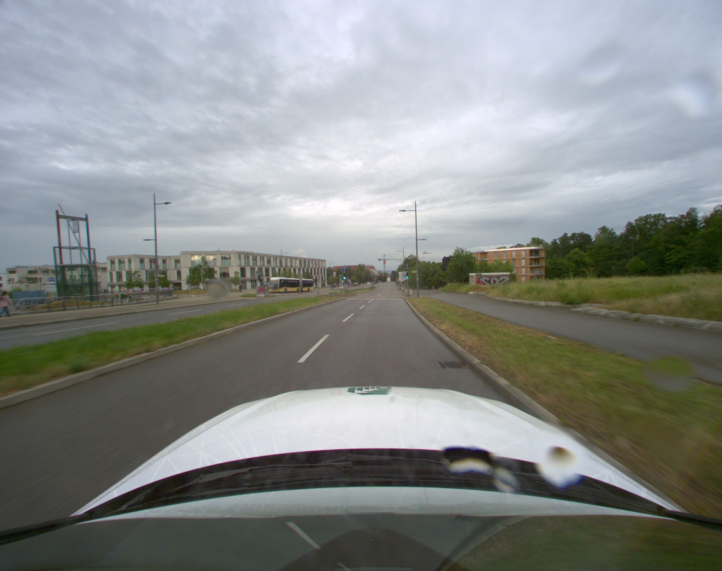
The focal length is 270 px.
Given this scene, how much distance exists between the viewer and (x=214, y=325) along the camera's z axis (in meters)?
9.19

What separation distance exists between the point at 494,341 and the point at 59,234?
50330 millimetres

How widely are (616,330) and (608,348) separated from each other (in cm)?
215

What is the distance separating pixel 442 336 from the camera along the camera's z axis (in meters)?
7.32

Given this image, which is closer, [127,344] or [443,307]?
[127,344]

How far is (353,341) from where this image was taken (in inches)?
282

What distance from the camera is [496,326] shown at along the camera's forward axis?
8.15 m

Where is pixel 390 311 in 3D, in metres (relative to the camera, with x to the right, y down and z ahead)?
(1.32, 1.47, 14.38)

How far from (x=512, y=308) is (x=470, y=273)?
31690mm

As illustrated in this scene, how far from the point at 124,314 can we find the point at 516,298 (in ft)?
78.2

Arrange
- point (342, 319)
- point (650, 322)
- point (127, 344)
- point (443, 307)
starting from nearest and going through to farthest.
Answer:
point (127, 344)
point (650, 322)
point (342, 319)
point (443, 307)

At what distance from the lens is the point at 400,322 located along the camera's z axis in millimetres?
10888

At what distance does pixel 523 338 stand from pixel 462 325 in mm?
2480

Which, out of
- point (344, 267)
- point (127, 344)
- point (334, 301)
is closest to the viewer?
point (127, 344)

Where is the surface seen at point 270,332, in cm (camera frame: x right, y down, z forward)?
(-305, 153, 858)

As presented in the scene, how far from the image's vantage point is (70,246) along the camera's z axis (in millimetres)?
34003

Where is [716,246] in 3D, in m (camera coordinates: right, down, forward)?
(92.70, -9.62, 71.37)

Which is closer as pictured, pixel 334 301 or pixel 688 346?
pixel 688 346

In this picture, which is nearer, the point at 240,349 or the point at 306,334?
the point at 240,349

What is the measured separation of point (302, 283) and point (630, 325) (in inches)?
2562

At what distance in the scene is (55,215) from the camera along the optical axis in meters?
33.6

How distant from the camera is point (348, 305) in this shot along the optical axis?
1917 cm

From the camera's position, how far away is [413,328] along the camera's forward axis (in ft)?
29.8
